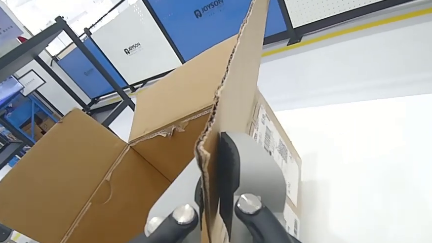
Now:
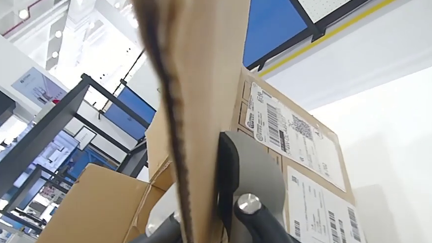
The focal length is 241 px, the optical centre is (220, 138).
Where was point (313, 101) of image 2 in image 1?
[277, 101]
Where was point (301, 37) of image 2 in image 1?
[279, 38]
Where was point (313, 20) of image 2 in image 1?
[293, 25]
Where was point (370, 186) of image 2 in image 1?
[312, 182]
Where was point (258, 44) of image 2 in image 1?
hidden
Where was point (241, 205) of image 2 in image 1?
moved
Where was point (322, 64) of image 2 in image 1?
[292, 68]
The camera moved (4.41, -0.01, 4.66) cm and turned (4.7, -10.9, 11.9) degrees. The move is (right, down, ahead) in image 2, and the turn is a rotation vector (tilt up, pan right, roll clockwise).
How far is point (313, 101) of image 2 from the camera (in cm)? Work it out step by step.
Match in image 1: (277, 101)
Lens distortion: small
Without the rotation = (277, 101) rotated by (-4.7, 10.9, -11.9) degrees = (319, 103)
Parallax in x = 319 − 313 = 6 px, too small to triangulate
Depth ≈ 166.4 cm
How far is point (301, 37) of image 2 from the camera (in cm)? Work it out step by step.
Match in image 1: (279, 38)
Lens distortion: small
Without the rotation = (279, 38) rotated by (-4.7, 10.9, -11.9) degrees = (306, 40)
Parallax in x = 306 − 301 = 5 px, too small to triangulate
Depth ≈ 230.7 cm
